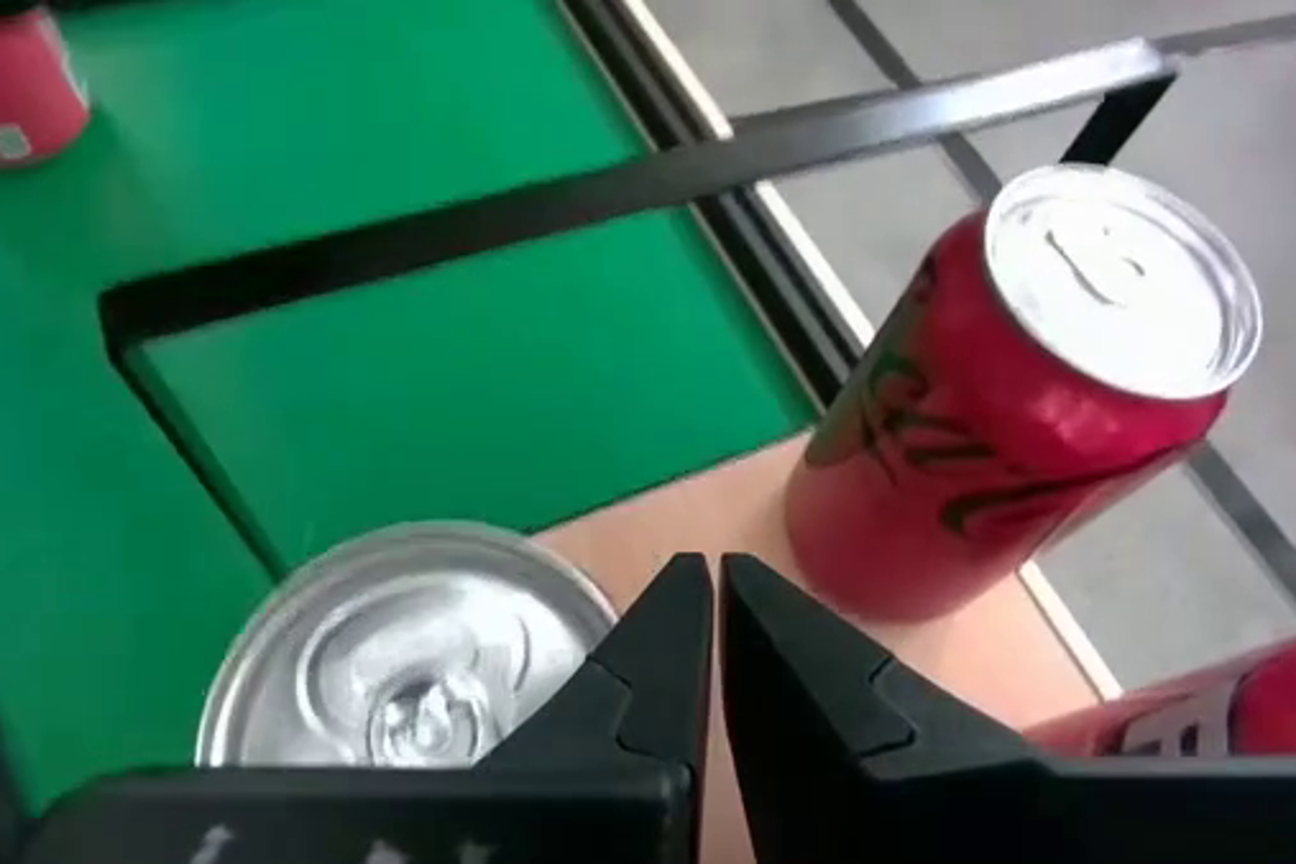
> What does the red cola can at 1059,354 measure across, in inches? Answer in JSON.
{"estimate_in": 2.4}
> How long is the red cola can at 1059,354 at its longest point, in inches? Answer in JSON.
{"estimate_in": 5.0}
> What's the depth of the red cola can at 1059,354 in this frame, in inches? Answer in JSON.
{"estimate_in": 5.7}
